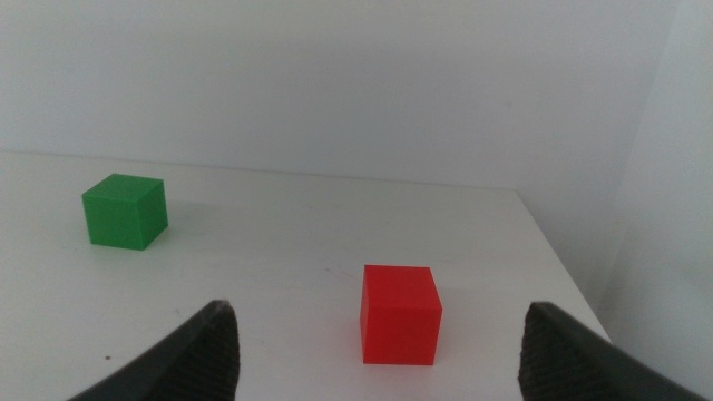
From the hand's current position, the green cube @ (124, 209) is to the left.
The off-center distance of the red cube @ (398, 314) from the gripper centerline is 2 cm right.
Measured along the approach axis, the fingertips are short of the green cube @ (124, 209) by 33 cm.
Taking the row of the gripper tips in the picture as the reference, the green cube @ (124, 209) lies above it.
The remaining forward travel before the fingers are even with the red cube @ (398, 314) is 19 cm.
